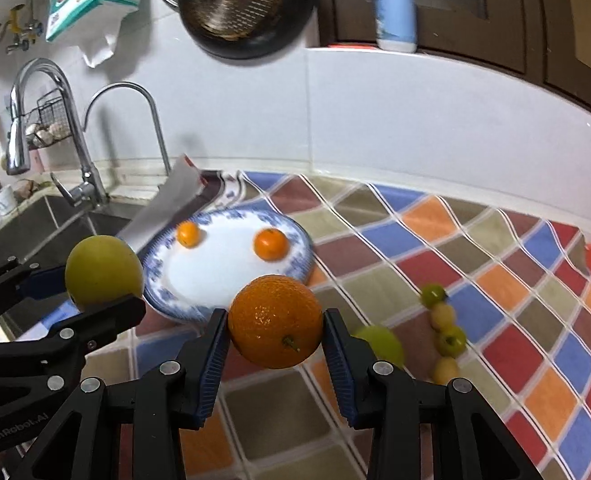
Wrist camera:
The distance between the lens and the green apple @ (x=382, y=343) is 7.5 inches.
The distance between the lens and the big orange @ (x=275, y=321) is 4.0 inches.
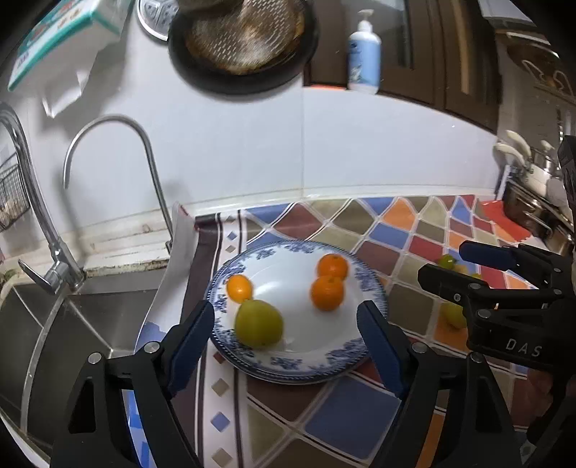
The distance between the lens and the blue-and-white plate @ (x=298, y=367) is 7.1 inches.
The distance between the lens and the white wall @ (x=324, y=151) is 14.2 inches.
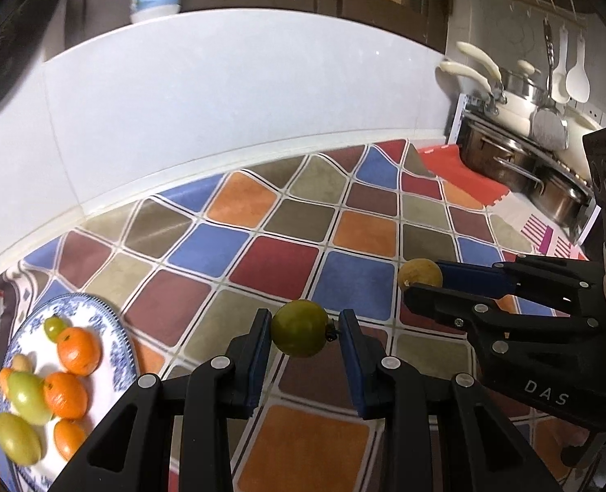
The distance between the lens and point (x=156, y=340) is 6.4 inches.
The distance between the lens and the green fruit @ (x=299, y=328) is 4.1 inches.
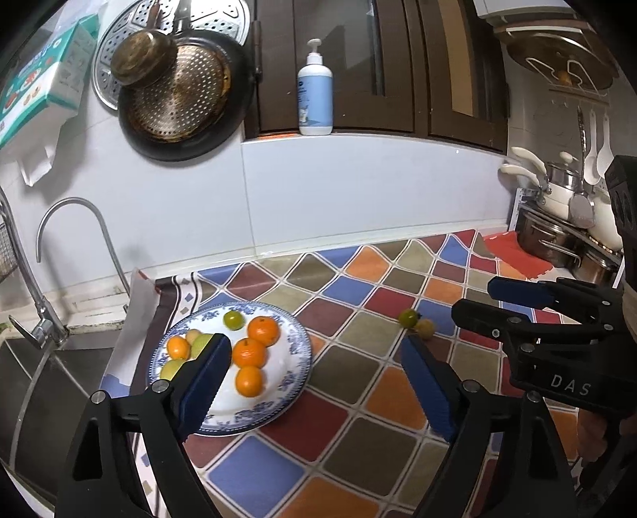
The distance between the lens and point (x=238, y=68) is 9.7 inches.
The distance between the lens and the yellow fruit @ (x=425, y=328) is 11.3 inches.
